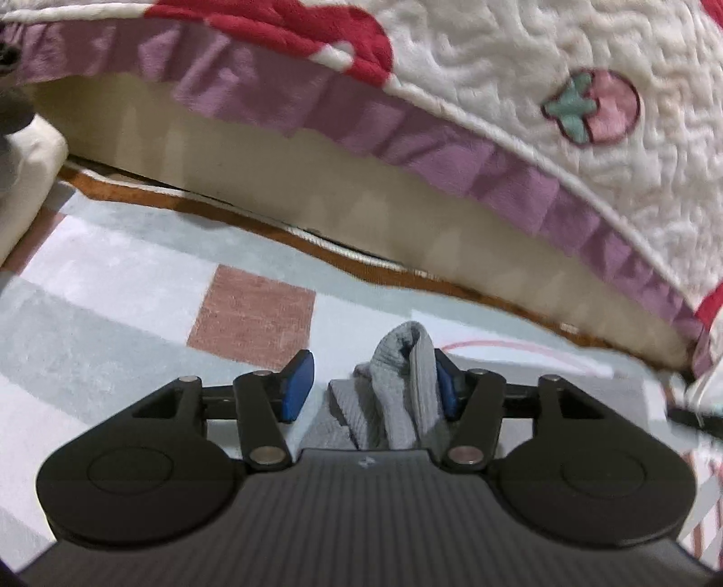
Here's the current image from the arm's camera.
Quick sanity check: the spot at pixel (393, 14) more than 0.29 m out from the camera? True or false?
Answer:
False
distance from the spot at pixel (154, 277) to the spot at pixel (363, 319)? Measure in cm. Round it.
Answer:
Roughly 14 cm
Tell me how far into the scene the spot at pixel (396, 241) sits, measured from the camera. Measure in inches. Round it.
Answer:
Roughly 11 in
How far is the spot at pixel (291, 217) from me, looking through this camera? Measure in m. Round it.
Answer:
Roughly 0.25 m
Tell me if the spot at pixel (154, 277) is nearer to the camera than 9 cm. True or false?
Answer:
False
